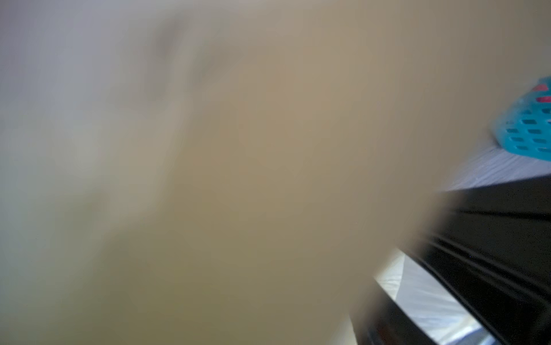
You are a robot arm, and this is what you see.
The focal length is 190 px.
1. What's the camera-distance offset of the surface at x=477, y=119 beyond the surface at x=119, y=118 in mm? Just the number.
82
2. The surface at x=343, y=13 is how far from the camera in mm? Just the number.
136
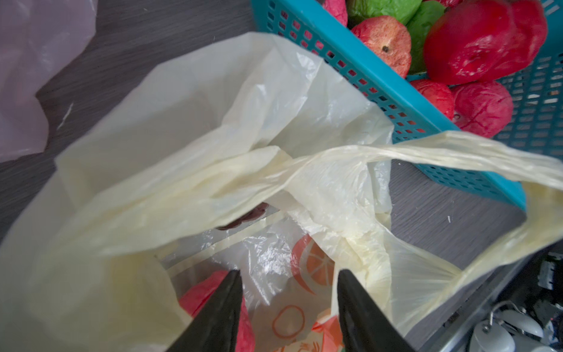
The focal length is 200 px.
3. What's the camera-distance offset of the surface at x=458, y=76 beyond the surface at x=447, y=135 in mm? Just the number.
73
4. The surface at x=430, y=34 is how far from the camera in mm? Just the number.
174
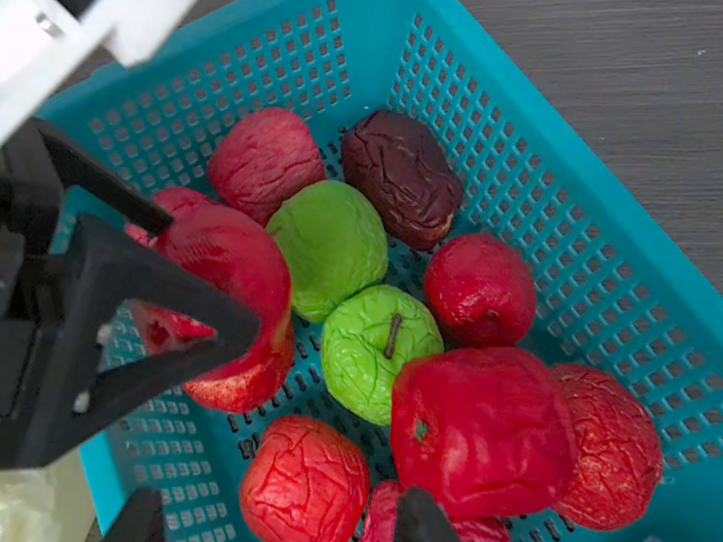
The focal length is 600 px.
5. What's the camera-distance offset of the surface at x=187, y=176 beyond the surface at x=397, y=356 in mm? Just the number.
58
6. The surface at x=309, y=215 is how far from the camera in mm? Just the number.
314
